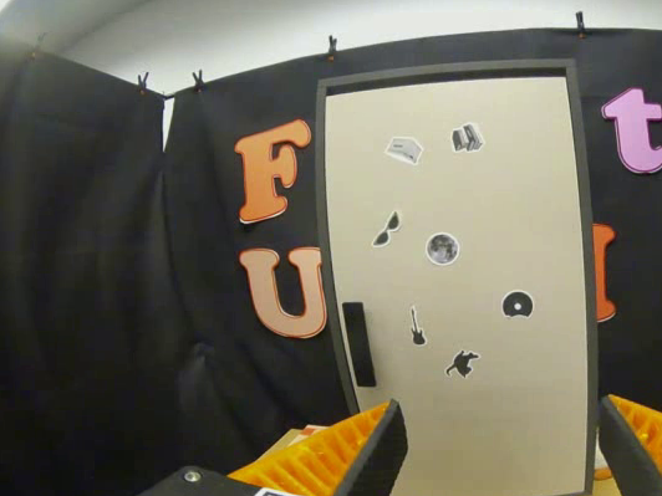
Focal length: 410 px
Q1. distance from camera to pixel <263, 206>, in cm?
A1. ~125.1 centimeters.

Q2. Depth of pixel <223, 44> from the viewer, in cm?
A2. ~156.1 centimeters.

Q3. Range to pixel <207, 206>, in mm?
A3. ~1337 millimeters.

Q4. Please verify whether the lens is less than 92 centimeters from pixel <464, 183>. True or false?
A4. True.

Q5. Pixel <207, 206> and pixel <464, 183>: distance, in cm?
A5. ~104.5 centimeters.

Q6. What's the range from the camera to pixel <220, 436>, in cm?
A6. ~121.5 centimeters.

